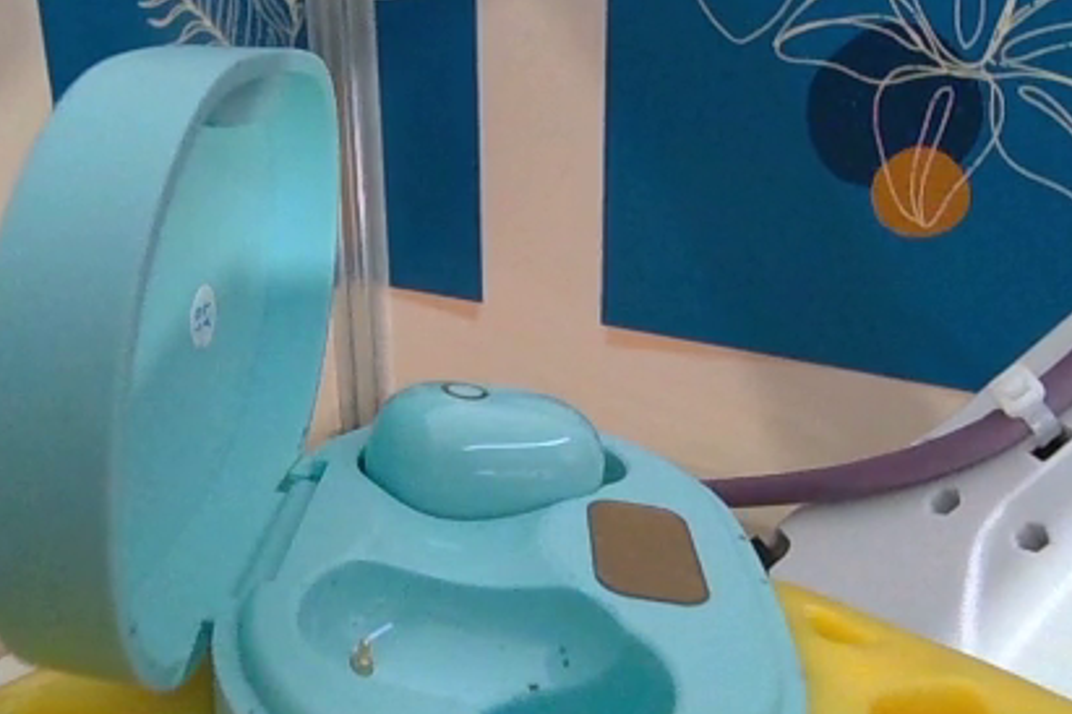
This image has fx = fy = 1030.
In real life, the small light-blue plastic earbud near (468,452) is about 0.8 inches long.
